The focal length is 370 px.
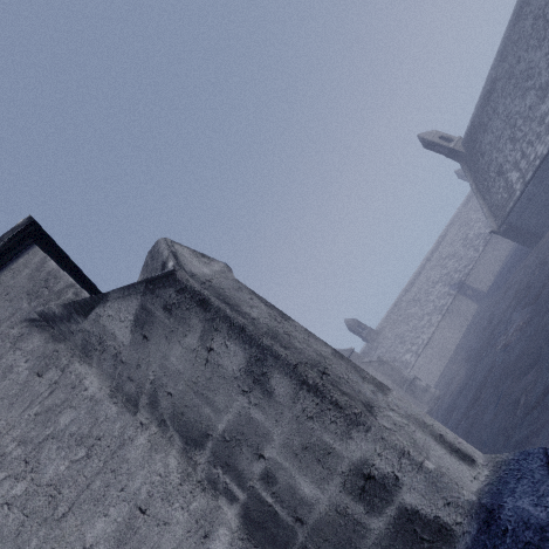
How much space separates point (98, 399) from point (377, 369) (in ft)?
105

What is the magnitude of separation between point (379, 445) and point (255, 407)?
33.6 inches

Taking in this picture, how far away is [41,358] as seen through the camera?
371cm

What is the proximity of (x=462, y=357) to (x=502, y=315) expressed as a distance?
8.47 meters

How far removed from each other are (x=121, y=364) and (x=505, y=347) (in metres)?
20.7

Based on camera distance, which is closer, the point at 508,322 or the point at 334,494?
the point at 334,494

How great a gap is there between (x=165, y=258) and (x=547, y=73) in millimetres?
29285

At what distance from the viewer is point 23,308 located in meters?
4.03

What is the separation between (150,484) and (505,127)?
109 feet

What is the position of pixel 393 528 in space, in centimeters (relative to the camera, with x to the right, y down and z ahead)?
(68, 145, 230)

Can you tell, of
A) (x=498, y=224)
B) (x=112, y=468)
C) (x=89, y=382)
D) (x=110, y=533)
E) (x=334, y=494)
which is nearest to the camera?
(x=334, y=494)

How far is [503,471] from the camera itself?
2.25 meters

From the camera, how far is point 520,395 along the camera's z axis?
12.9 metres

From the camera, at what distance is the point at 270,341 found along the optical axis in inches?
102

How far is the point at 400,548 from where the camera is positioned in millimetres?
2297

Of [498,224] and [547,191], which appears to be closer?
[547,191]

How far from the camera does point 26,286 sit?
13.7 ft

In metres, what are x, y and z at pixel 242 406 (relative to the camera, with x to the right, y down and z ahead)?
(-0.23, 0.93, 2.75)

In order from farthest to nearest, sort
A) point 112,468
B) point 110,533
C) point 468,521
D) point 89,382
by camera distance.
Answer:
point 89,382 → point 112,468 → point 110,533 → point 468,521

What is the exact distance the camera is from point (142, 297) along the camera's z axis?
312cm

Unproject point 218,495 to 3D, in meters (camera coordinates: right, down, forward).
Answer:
(-0.43, 1.67, 2.99)

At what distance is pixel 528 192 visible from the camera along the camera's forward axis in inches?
1066

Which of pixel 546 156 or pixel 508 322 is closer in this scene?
pixel 508 322
